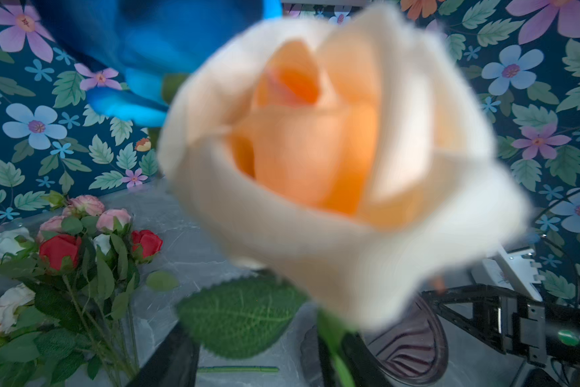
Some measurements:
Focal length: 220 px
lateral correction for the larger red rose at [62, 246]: Left.
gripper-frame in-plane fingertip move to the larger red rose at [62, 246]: 33 cm left and 15 cm down.
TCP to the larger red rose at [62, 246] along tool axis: 22 cm.
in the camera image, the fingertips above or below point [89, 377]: Above.
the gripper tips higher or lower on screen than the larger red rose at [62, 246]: Lower.
